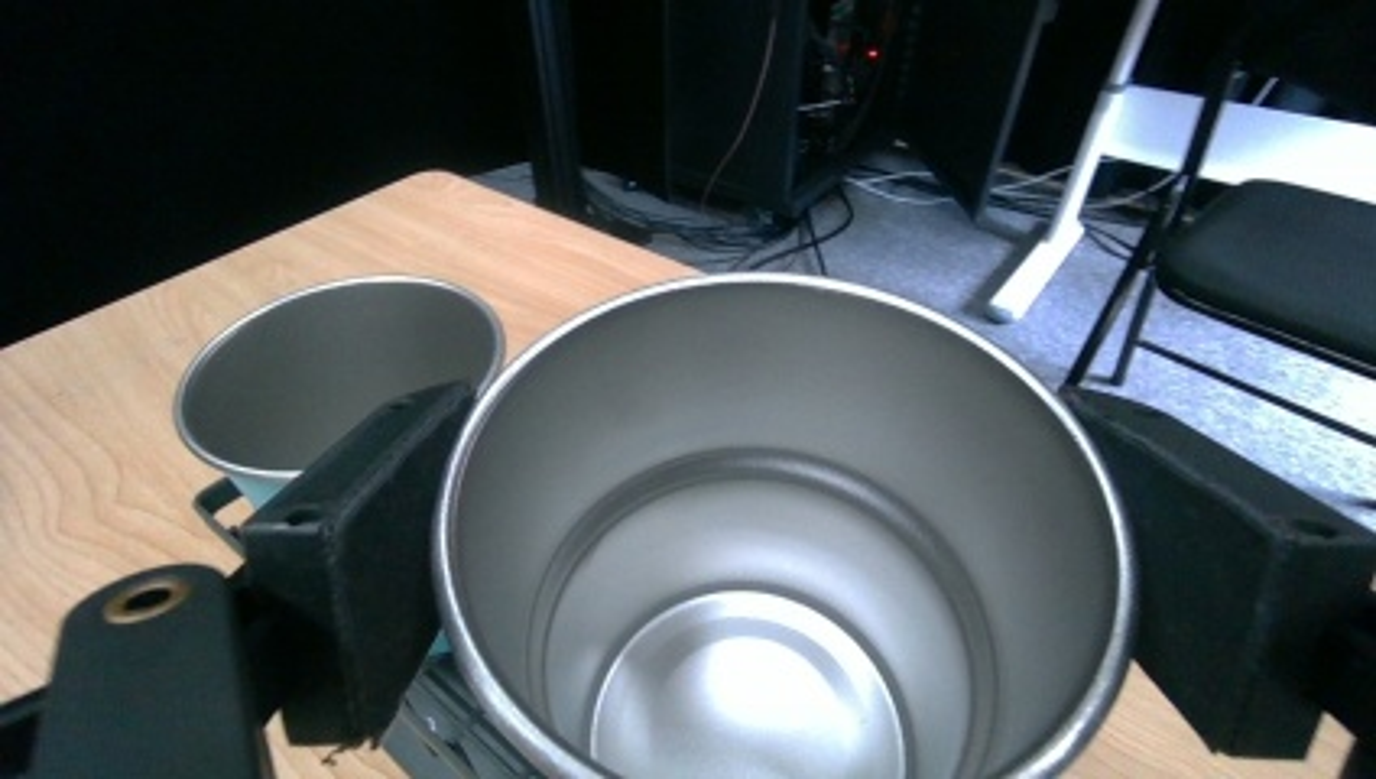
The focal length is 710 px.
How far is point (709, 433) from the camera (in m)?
0.11
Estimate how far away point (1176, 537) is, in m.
0.07
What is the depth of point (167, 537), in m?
0.35
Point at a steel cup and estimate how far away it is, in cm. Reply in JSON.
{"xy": [780, 520], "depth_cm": 11.9}
